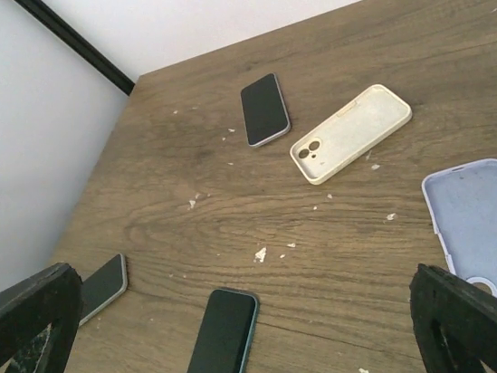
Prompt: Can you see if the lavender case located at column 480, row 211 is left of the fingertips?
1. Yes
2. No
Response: 2. No

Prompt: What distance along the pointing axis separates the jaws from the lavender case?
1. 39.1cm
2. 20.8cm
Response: 2. 20.8cm

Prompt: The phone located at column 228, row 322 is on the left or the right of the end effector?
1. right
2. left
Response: 2. left

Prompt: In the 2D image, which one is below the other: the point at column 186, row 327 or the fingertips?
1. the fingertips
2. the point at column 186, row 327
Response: 2. the point at column 186, row 327

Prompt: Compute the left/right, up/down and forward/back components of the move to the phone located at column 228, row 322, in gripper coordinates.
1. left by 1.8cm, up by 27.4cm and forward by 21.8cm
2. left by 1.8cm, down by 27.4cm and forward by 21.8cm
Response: 2. left by 1.8cm, down by 27.4cm and forward by 21.8cm

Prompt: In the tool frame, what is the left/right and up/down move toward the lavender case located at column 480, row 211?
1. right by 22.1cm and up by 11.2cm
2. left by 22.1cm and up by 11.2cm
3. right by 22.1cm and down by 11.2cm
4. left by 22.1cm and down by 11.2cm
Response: 3. right by 22.1cm and down by 11.2cm

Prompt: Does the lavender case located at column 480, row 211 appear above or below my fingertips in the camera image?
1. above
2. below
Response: 1. above

